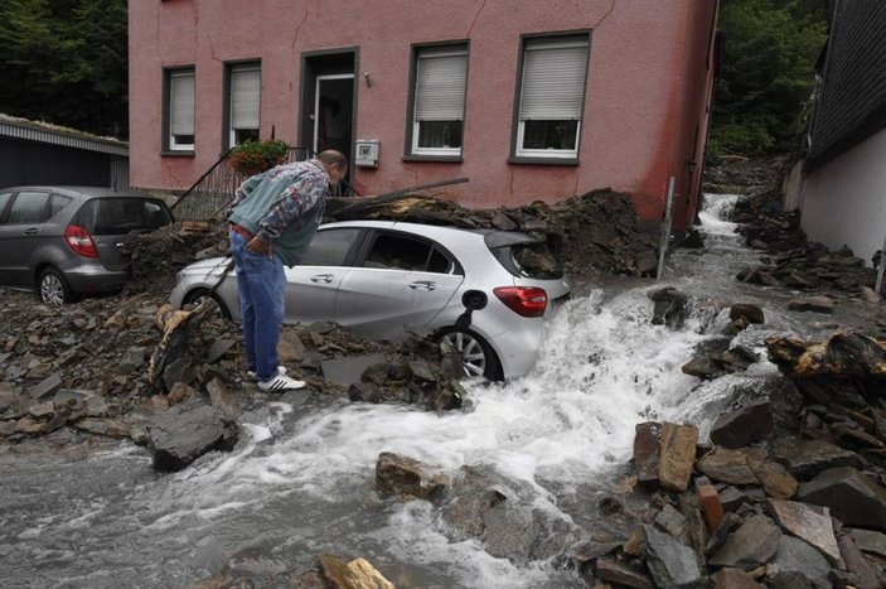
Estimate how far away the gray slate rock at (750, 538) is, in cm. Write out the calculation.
Edges: (721, 567), (770, 518)
Actual size ≈ 34.9 cm
Apparent size = √((770 − 721)² + (567 − 518)²) = 69 px
Focal length ≈ 640 px
Depth = focal length × actual size ÷ apparent size = 640 × 34.9 ÷ 69 = 323.7 cm
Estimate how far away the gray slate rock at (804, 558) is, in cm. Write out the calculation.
Edges: (767, 569), (832, 569)
Actual size ≈ 31.5 cm
Apparent size = 832 − 767 = 65 px
Depth = focal length × actual size ÷ apparent size = 640 × 31.5 ÷ 65 = 310.2 cm
